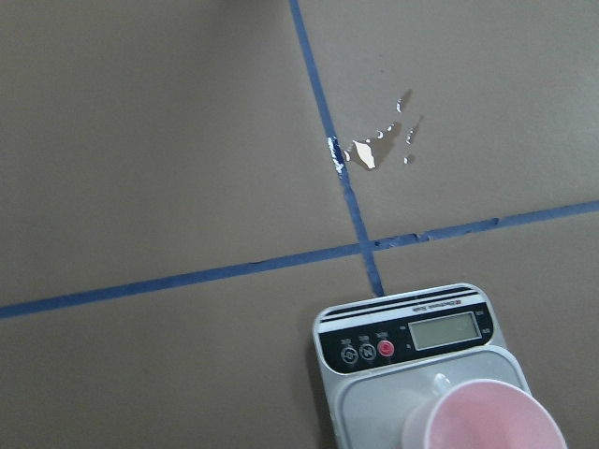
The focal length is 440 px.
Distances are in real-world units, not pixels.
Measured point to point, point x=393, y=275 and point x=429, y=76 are 8.9 inches apart.
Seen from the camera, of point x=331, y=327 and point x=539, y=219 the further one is point x=539, y=219.
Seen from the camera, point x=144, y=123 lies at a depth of 16.6 inches.
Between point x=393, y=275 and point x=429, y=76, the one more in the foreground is point x=393, y=275.
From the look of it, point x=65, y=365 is 13.5 inches from the camera.
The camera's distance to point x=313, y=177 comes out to 16.2 inches.
